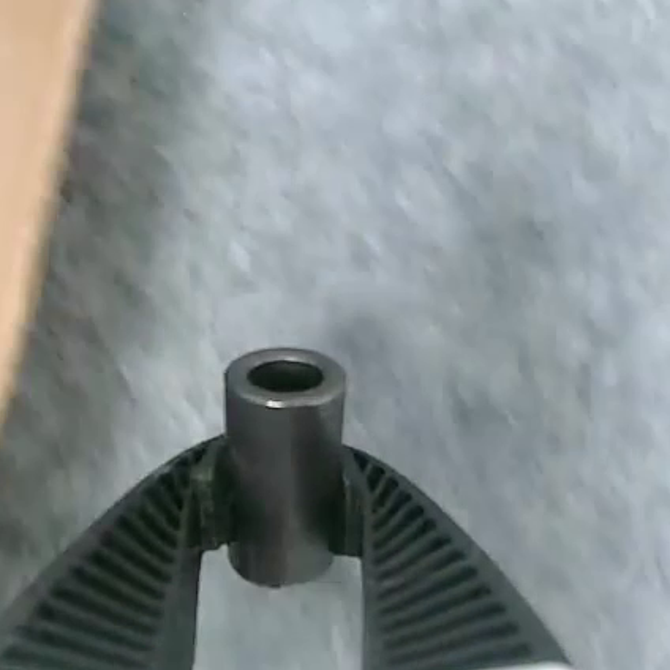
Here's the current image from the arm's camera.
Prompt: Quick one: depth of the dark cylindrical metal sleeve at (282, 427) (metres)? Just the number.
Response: 0.102

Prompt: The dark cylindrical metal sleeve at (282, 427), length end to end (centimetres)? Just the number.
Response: 3.8

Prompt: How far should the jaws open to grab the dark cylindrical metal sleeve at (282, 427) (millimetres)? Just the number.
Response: 17

